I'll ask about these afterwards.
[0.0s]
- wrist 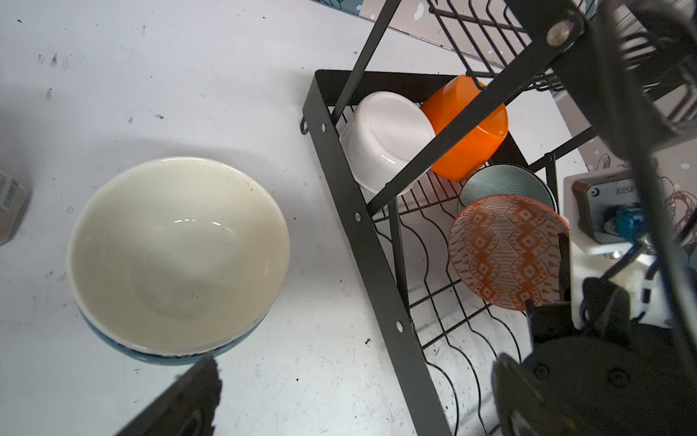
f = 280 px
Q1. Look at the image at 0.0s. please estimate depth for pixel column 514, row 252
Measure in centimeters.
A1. 28.5 cm

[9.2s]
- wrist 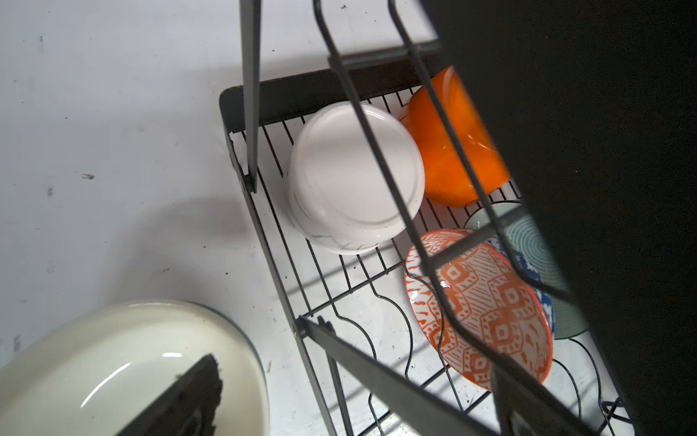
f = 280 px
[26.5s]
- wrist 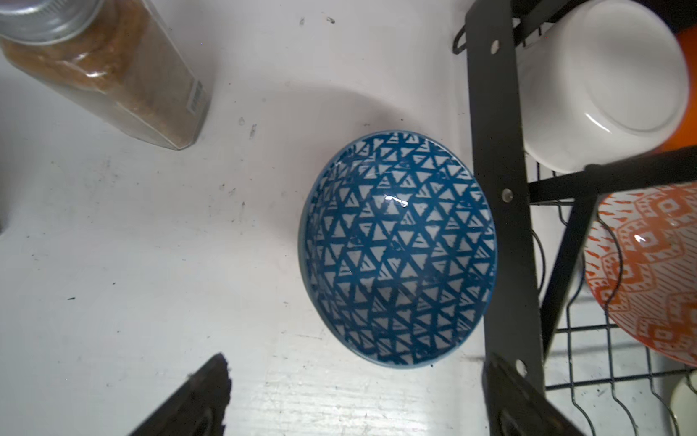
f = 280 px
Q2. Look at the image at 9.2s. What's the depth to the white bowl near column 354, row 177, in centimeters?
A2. 19.8 cm

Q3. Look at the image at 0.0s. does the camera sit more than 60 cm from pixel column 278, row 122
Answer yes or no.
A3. no

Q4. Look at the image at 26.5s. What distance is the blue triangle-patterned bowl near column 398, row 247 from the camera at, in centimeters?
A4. 20.4 cm

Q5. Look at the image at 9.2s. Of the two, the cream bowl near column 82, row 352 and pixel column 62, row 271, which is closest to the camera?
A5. the cream bowl near column 82, row 352

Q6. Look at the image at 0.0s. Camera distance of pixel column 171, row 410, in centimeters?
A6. 7.7 cm

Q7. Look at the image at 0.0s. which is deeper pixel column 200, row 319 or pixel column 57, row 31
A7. pixel column 57, row 31

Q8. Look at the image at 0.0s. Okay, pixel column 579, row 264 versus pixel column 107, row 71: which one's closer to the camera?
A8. pixel column 579, row 264

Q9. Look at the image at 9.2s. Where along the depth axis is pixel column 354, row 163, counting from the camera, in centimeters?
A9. 20.0 cm

